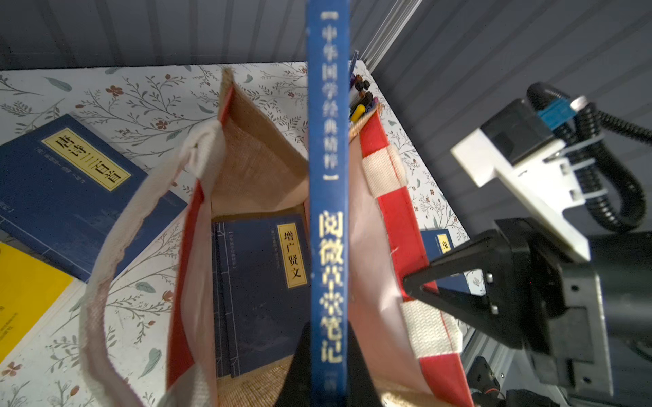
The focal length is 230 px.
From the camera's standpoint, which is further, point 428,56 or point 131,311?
point 428,56

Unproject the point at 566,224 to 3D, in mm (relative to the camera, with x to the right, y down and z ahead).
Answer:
(135, 11, 127)

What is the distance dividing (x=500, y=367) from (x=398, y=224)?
548mm

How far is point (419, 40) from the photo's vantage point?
1.899 ft

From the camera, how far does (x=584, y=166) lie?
5.35 inches

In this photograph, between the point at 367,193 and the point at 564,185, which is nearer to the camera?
the point at 564,185

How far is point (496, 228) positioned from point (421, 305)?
0.257 ft

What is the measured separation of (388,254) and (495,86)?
0.514 meters

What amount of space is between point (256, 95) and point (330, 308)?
0.485 meters

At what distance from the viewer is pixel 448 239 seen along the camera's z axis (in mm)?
564

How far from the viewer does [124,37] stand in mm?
346

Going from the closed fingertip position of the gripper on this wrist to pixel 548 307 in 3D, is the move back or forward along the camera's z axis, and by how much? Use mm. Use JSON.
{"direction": "forward", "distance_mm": 23}

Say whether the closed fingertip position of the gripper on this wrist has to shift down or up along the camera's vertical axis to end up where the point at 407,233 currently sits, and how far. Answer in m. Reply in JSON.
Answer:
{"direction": "up", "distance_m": 0.027}

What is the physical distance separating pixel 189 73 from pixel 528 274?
0.525 m

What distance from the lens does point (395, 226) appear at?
0.636ft

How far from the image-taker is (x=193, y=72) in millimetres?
414

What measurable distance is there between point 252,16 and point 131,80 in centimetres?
22.7

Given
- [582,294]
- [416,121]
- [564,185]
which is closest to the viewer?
[582,294]

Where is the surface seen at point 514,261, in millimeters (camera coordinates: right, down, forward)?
(111, 32, 134)

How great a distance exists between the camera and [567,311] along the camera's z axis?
109 mm

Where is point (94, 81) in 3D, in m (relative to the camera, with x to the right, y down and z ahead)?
(-0.339, -0.168, 0.335)

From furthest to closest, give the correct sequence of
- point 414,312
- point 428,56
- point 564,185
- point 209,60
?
point 428,56 > point 209,60 > point 414,312 > point 564,185

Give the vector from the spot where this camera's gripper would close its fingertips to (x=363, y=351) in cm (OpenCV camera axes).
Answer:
(3.7, 8.6, 12.8)

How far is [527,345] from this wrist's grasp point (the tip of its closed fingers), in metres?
0.122

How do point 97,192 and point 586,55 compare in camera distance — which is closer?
point 97,192

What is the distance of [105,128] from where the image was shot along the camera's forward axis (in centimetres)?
32.2

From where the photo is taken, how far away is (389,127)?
0.639 metres
